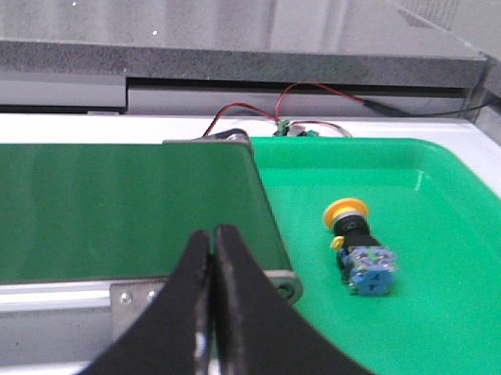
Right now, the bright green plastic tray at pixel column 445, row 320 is 293mm from the gripper tips.
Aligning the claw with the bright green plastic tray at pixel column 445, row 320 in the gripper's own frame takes 164mm right and 170mm down.
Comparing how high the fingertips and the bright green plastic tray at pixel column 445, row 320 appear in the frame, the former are higher.
